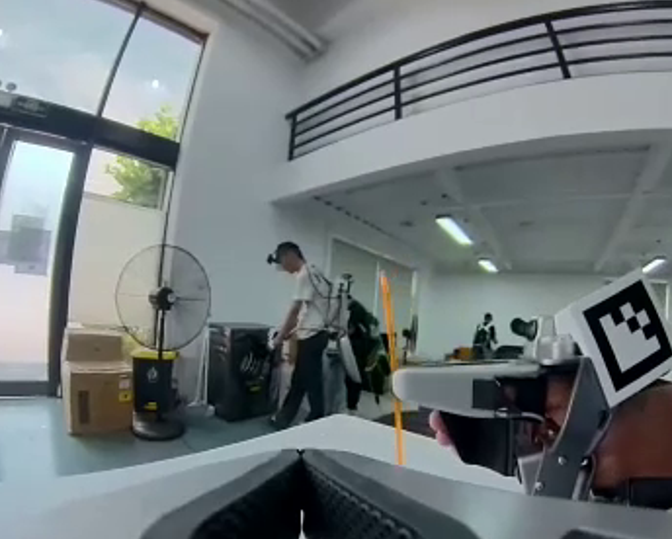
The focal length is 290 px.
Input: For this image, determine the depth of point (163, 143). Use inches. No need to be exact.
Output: 114 in
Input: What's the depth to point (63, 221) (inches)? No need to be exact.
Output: 83 in
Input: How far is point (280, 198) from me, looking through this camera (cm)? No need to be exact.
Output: 375 cm
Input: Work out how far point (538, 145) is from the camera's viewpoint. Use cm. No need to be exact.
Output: 203 cm
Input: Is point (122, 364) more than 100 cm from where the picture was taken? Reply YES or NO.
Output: YES
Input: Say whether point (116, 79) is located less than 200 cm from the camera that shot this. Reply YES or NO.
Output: NO
